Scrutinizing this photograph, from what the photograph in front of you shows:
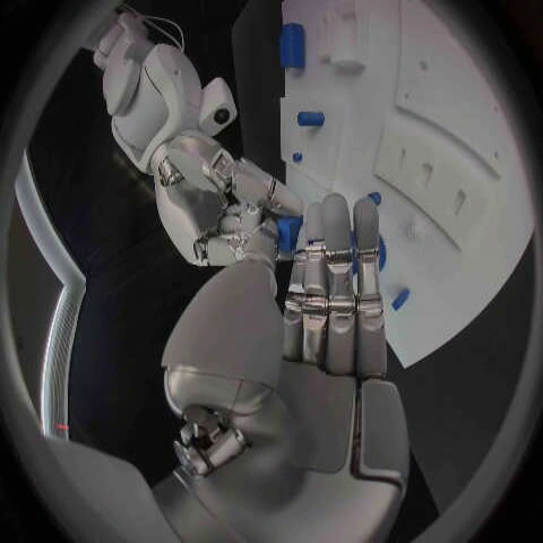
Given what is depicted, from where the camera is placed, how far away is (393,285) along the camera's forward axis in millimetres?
174

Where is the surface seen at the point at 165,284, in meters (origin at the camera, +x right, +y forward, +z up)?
(-0.684, 0.848, -0.062)

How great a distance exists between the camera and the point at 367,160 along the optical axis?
0.142 meters

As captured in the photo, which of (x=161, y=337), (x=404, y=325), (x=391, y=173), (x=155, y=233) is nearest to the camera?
(x=391, y=173)

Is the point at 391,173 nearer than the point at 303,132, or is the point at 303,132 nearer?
the point at 391,173

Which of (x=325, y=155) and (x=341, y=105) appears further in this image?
(x=325, y=155)

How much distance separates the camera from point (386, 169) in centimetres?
12.3

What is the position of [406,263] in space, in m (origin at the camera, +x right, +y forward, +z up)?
(0.155, 0.144, 0.009)

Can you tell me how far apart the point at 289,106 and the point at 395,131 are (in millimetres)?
186

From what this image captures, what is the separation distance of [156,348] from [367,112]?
0.984 m

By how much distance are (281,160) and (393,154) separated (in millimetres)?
238

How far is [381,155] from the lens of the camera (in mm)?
122

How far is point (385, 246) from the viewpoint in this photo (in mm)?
168

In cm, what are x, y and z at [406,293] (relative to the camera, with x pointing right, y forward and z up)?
(15.9, 14.7, -2.1)

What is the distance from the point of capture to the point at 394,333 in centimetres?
19.2

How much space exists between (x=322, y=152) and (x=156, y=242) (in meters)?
1.389

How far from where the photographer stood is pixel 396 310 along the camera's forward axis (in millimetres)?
146

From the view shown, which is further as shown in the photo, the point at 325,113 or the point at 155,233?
the point at 155,233

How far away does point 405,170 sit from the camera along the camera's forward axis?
10.4 centimetres

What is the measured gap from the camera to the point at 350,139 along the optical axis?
0.149 metres

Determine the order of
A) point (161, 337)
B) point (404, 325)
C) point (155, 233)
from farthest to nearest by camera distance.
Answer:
point (155, 233)
point (161, 337)
point (404, 325)

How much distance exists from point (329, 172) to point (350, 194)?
0.129 feet

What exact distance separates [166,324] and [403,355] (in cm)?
94.6
